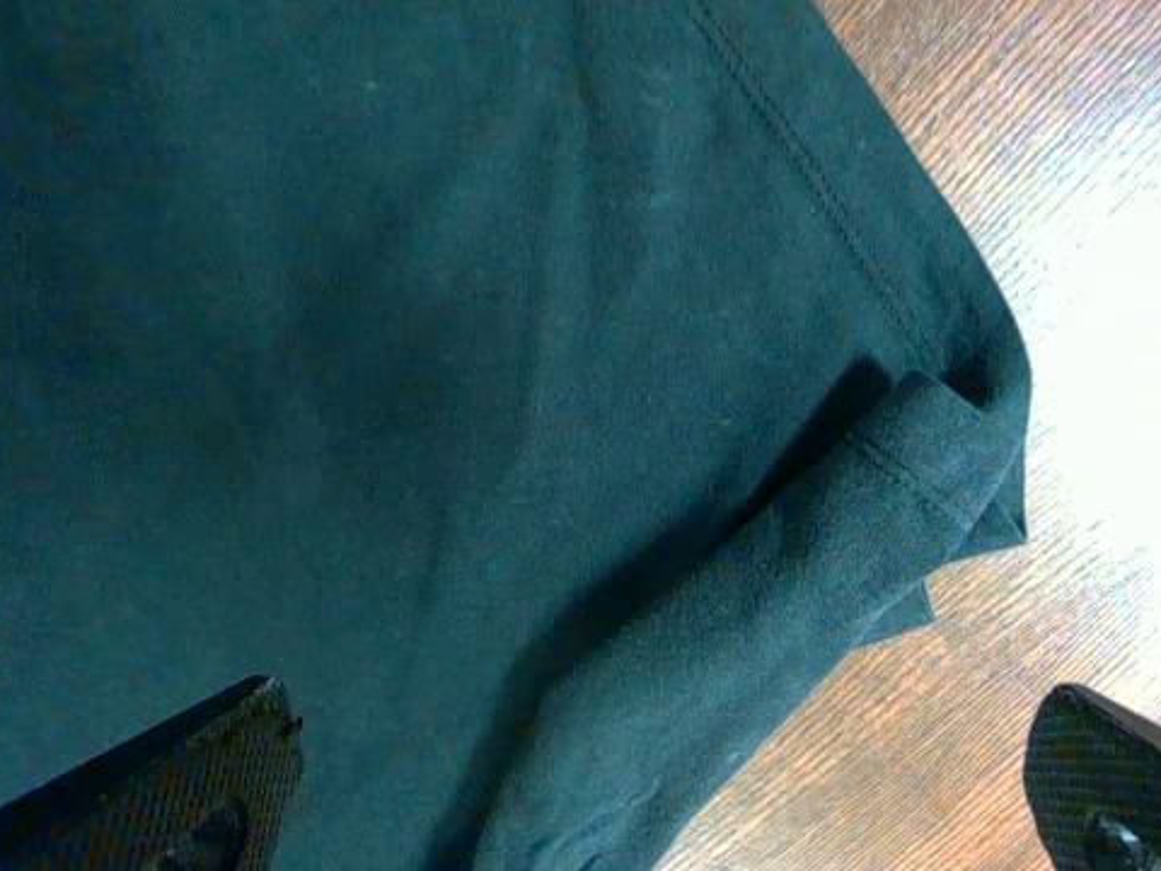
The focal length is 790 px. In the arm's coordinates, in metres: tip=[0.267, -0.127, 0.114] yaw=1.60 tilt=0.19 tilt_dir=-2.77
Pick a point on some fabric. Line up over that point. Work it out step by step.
Fabric: pixel (463, 390)
Spot straight below the gripper: (695, 451)
Gap right in the image ≈ -0.063 m
Gap up in the image ≈ 0.016 m
Image right, in the arm's axes = (cos(yaw), sin(yaw)) = (cos(1.60), sin(1.60)) = (-0.029, 1.000)
Image up, in the arm's axes = (-sin(yaw), cos(yaw)) = (-1.000, -0.029)
Move = gap right × image right + gap up × image up = -0.063 × (-0.029, 1.000) + 0.016 × (-1.000, -0.029) = (-0.014, -0.063) m
New position = tip + move = (0.267, -0.127) + (-0.014, -0.063) = (0.253, -0.190) m
Length of the move = √((-0.014)² + (-0.063)²) = 0.065 m
Lined up already (within 0.02 m)? 0.065 ≥ 0.02, so no
